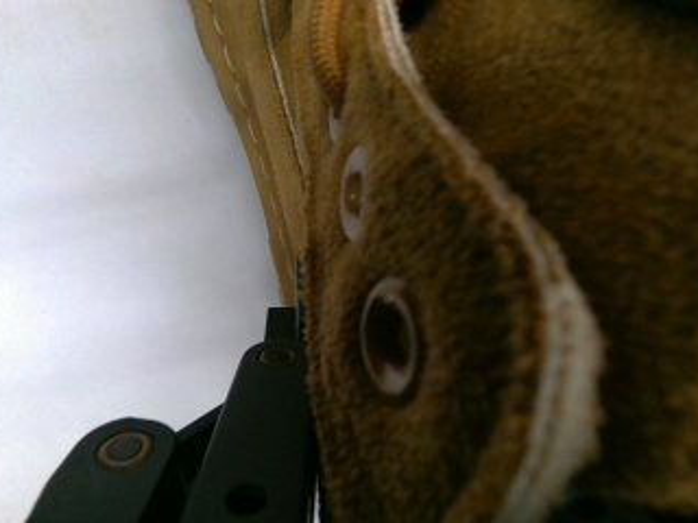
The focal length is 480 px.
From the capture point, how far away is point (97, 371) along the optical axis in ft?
0.571

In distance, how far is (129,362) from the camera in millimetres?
177

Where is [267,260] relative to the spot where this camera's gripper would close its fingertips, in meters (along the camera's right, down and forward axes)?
(-0.031, -0.008, 0.067)

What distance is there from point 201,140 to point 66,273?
0.226 feet

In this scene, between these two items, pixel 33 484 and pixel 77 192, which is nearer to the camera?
pixel 77 192

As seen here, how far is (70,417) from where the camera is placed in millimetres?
176

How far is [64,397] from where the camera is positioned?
0.568ft

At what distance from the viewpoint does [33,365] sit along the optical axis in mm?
167

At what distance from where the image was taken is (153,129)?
159 millimetres

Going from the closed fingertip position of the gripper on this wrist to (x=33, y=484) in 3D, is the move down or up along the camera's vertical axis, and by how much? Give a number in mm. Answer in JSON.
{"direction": "down", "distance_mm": 83}

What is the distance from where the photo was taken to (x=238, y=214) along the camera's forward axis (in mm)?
174

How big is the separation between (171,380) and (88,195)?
0.254ft

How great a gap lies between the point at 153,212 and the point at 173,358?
5.8 cm

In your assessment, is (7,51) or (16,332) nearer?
(7,51)

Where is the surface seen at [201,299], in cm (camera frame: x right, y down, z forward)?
(-5.7, 1.5, 17.8)

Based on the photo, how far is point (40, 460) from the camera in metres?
0.177

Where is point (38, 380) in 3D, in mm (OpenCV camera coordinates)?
(-118, 45, 169)

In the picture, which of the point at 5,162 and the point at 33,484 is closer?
the point at 5,162

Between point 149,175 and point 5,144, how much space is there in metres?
0.047

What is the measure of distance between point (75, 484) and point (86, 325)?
0.128 metres

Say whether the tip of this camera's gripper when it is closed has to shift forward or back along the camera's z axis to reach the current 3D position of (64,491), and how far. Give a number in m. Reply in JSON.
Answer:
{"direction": "back", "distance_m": 0.057}

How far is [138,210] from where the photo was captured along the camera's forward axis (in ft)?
0.539

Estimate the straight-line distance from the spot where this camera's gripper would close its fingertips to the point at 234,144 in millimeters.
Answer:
84

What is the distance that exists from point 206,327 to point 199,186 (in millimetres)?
55

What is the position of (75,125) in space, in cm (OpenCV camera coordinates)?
(-9.3, -4.6, 15.3)
